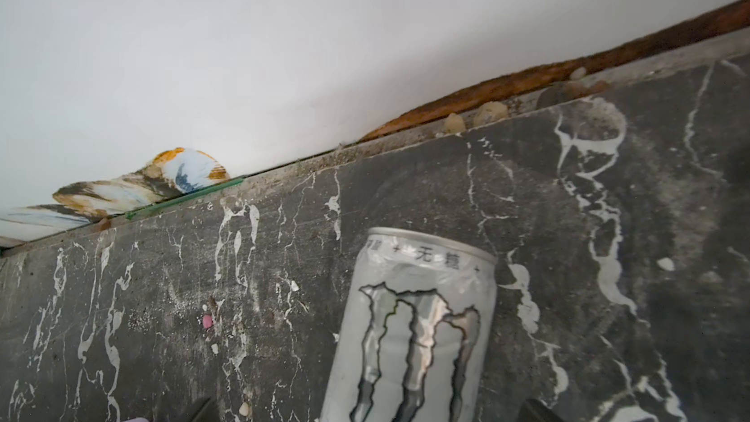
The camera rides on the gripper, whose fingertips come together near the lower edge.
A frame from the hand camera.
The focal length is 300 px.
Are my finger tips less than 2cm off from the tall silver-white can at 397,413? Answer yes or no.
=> Yes.
